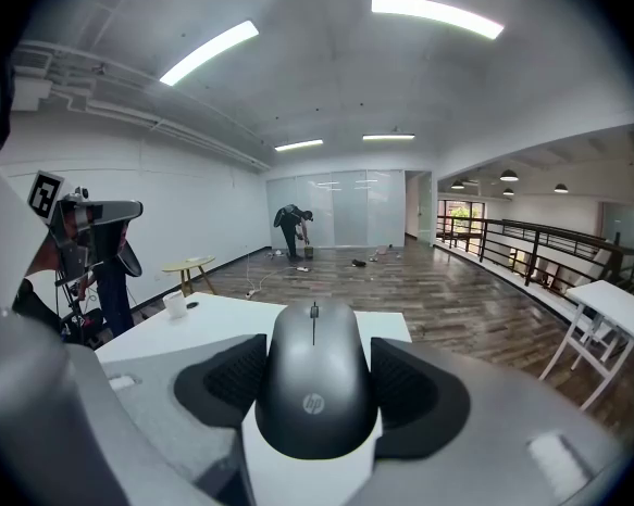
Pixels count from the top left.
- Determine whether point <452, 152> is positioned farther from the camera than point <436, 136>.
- No.
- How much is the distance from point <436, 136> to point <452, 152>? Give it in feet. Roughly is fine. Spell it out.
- Three feet.
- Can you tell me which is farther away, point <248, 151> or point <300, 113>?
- Point <248, 151>.
